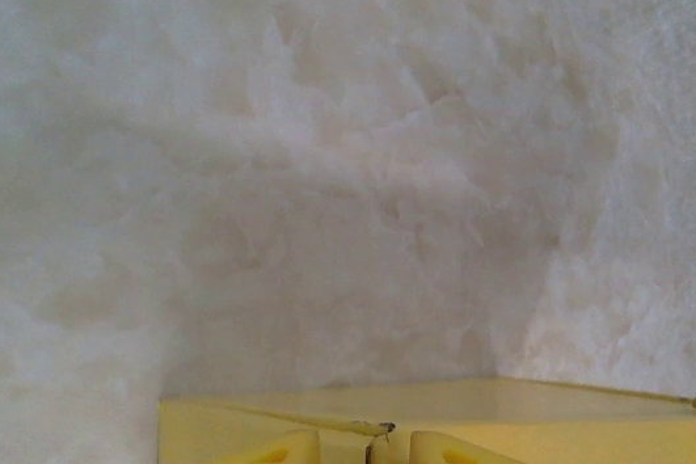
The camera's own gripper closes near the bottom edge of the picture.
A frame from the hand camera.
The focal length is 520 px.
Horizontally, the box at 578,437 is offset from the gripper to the right.
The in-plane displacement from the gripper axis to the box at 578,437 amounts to 54 mm right and 23 mm down.
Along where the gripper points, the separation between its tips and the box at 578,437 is 29 mm.
